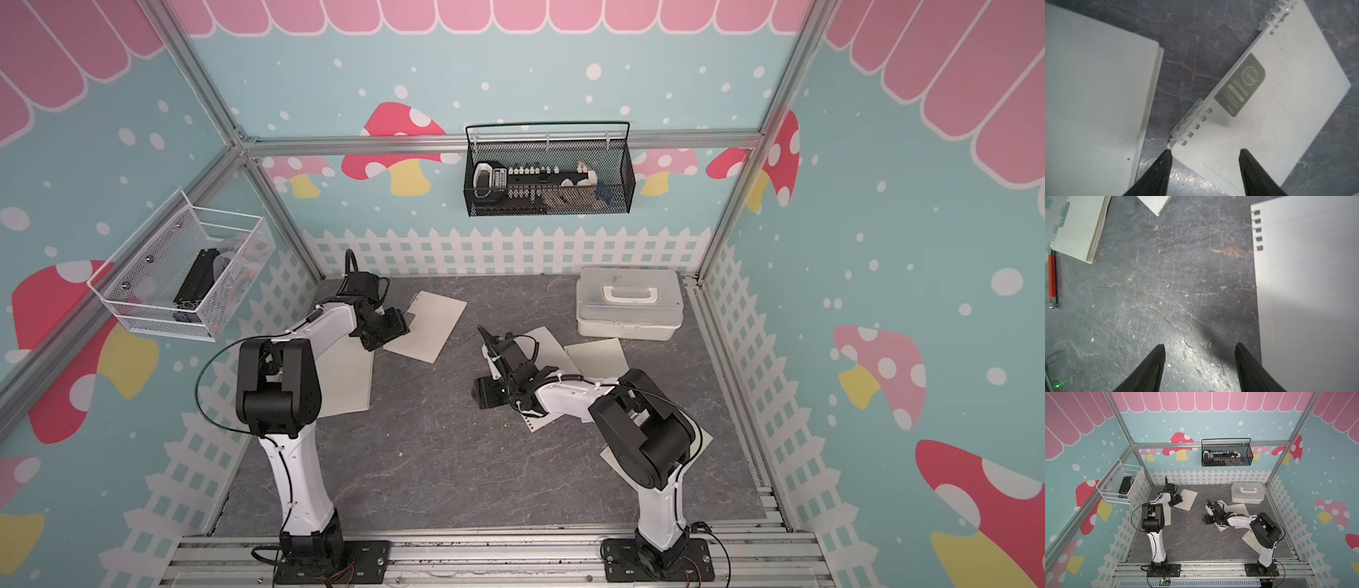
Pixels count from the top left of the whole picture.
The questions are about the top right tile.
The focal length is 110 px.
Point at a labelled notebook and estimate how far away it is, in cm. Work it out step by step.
Position in the image: (1283, 102)
Endpoints: (1208, 180), (1324, 38)
Apparent span = sqrt((1324 - 1208)^2 + (180 - 38)^2) = 183 px
Real span: about 22.7 cm
Distance from the camera = focal length * real span / apparent span = 110 * 22.7 / 183 = 13.6 cm
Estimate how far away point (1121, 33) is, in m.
0.096
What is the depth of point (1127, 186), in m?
0.106
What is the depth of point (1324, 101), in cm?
15.4
